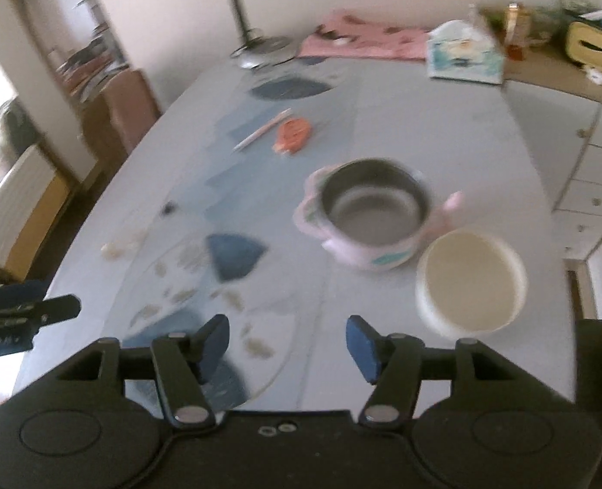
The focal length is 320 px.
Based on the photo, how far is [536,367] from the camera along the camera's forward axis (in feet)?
0.84

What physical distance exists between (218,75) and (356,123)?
0.47 metres

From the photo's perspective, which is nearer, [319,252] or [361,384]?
[361,384]

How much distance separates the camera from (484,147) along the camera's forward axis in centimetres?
44.3

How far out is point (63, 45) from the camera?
8.380 ft

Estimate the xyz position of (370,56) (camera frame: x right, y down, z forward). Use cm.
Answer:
(17.2, -45.5, 67.1)

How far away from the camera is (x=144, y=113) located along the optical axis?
1.06 m

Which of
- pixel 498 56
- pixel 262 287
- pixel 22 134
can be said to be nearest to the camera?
pixel 262 287

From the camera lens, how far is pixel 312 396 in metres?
0.30

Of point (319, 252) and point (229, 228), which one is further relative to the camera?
point (229, 228)

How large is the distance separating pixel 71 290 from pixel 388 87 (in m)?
0.70

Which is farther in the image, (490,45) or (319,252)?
(490,45)

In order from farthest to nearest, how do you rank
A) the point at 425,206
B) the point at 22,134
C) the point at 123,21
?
1. the point at 22,134
2. the point at 123,21
3. the point at 425,206

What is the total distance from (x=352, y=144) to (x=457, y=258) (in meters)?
0.27

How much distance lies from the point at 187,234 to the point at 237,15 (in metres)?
0.64

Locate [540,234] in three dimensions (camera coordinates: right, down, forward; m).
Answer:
(0.318, -0.014, 0.339)

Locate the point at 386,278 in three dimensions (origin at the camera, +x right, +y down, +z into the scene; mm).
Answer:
(97, 39, 354)

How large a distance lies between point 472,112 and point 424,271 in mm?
394

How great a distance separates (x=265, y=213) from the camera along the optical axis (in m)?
0.45

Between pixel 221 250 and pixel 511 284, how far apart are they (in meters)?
0.35

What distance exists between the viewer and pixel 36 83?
1.31 meters

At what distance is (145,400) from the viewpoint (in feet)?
1.03

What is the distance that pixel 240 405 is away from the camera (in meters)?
0.30
